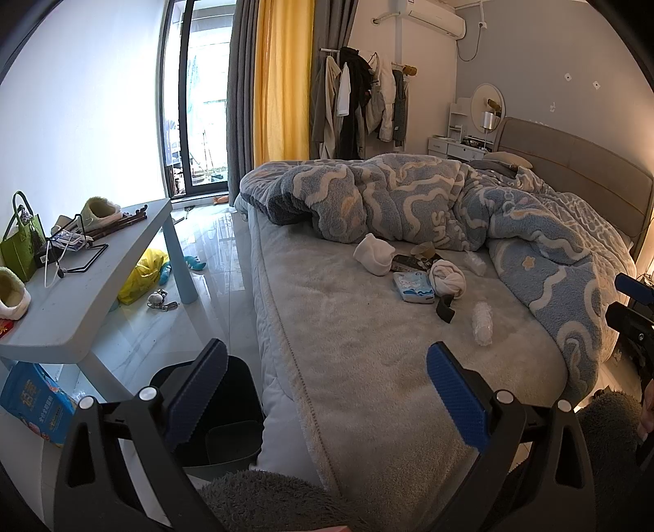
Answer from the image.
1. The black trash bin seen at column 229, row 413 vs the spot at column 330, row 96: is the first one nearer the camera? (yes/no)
Yes
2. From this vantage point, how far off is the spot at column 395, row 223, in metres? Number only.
0.501
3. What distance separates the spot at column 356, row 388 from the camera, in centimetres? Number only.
23.9
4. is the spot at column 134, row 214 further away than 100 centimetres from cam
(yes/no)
No
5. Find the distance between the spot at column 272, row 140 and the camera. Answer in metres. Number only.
1.769
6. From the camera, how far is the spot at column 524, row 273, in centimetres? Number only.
37.9
